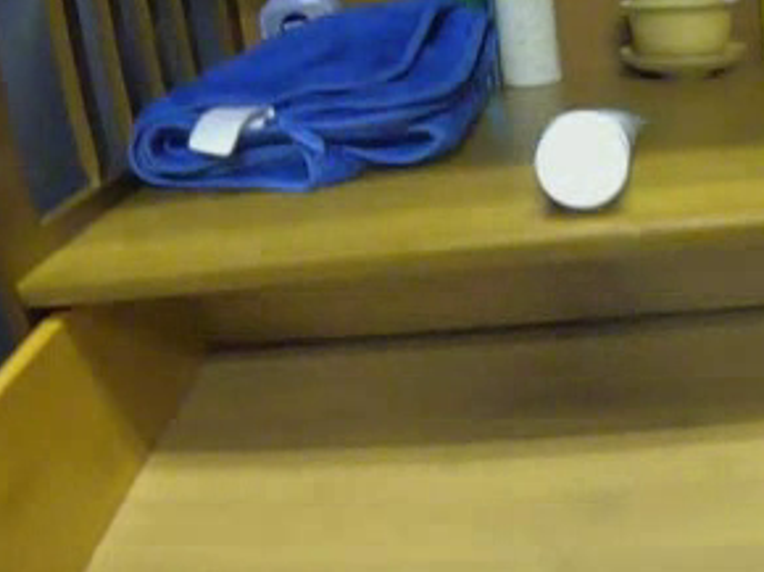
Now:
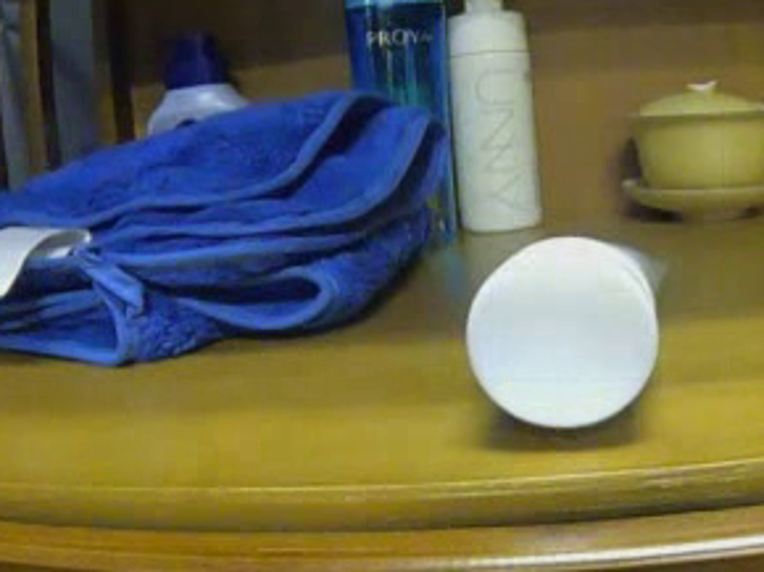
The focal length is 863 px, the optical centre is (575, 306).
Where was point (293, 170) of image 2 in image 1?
[405, 60]
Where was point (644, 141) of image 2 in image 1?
[635, 21]
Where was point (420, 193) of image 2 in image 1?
[482, 68]
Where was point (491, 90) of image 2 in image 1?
out of view
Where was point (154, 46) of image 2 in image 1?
out of view
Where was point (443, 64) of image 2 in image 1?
out of view
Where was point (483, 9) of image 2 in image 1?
out of view
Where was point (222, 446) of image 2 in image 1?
[402, 221]
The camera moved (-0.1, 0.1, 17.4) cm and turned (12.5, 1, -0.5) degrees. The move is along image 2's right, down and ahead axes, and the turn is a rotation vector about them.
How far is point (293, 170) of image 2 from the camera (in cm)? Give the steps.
Match in image 1: (405, 60)
Lens distortion: too large to triangulate
Estimated depth ≈ 27.1 cm
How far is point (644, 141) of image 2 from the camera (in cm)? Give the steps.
Match in image 1: (635, 21)
Lens distortion: too large to triangulate
Estimated depth ≈ 41.3 cm
